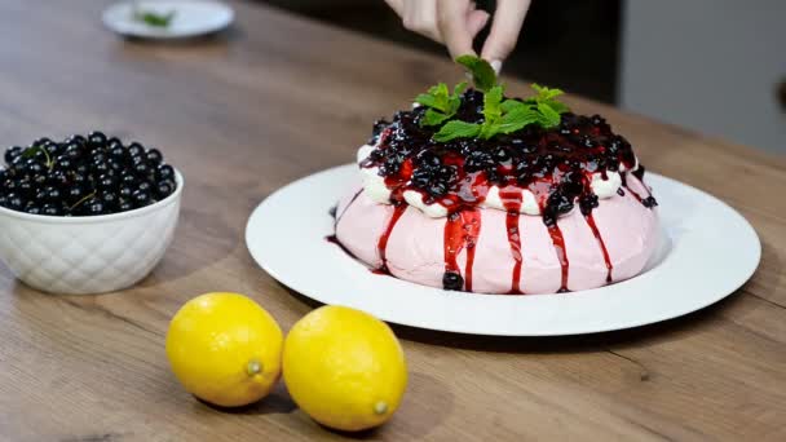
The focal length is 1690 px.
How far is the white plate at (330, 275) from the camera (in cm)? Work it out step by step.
Edge pixels: (244, 243), (760, 253)
Real span: about 34.9 cm
Apparent span = sqrt((760 - 244)^2 + (253 - 243)^2) = 516 px
Depth = focal length * real span / apparent span = 1690 * 34.9 / 516 = 114.3 cm
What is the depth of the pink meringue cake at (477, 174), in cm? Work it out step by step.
Edge pixels: (334, 211), (657, 211)
Real span: about 22.2 cm
Apparent span = 657 - 334 = 323 px
Depth = focal length * real span / apparent span = 1690 * 22.2 / 323 = 116.2 cm
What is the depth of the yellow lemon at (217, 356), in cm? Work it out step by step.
Edge pixels: (165, 348), (282, 348)
Real span: about 6.9 cm
Apparent span = 282 - 165 = 117 px
Depth = focal length * real span / apparent span = 1690 * 6.9 / 117 = 99.7 cm
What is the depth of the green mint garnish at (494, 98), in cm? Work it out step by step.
Edge pixels: (415, 103), (563, 93)
Real span: about 10.5 cm
Apparent span = sqrt((563 - 415)^2 + (103 - 93)^2) = 148 px
Depth = focal length * real span / apparent span = 1690 * 10.5 / 148 = 119.9 cm
